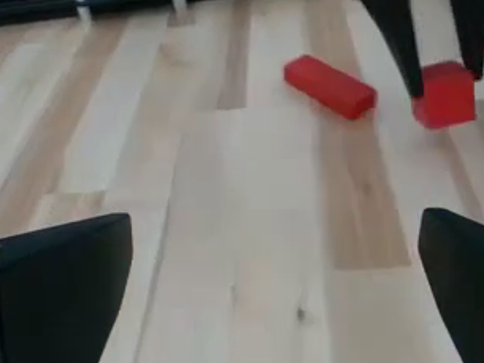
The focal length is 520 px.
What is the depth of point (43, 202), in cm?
33.7
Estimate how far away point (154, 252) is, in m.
0.287
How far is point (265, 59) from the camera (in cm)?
44.1
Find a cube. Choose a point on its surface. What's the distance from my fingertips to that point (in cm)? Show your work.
Where the fingertips would meet: pixel (273, 234), depth ≈ 11.0 cm
Cube: pixel (446, 97), depth ≈ 30.1 cm
Forward = object depth - fingertip depth = 30.1 - 11.0 = 19.1 cm
Right of the fingertips ≈ 12.0 cm
Down from the fingertips ≈ -4.7 cm
Total distance = √(forward² + right² + down²) = √(19.1² + 12.0² + (-4.7)²) = 23.0 cm
